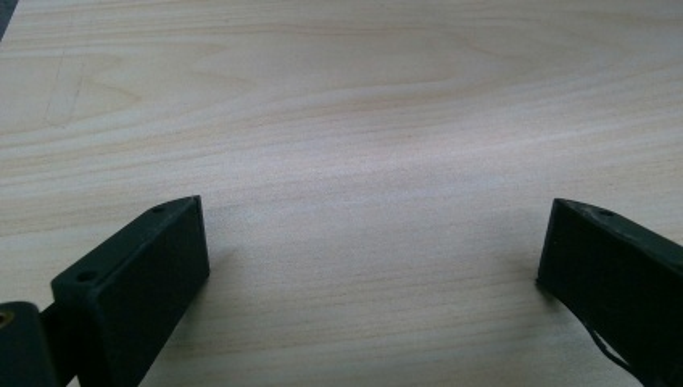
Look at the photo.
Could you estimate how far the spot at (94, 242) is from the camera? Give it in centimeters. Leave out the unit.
10.8
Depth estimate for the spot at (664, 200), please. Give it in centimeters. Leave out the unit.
10.8
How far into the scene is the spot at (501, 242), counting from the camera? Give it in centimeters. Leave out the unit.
10.5
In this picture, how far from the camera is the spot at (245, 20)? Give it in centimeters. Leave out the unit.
14.8
